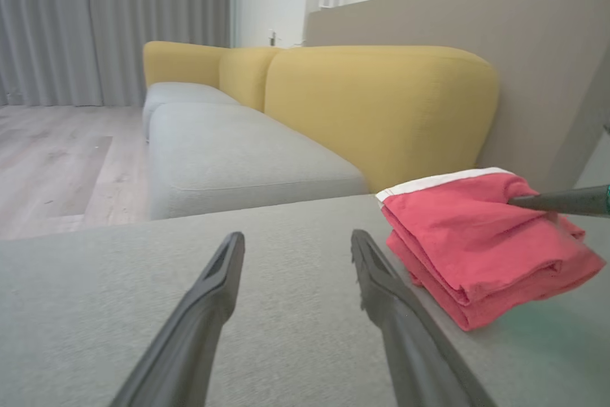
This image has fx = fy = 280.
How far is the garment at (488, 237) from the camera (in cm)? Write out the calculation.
True span ≈ 14.5 cm
Edges: (461, 172), (517, 305)
Span in the image = √((517 − 461)² + (305 − 172)²) = 144 px
Depth = focal length × true span ÷ span in the image = 280 × 14.5 ÷ 144 = 28.2 cm
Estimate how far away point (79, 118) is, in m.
2.411
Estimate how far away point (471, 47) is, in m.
0.832
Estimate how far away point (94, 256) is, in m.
0.306
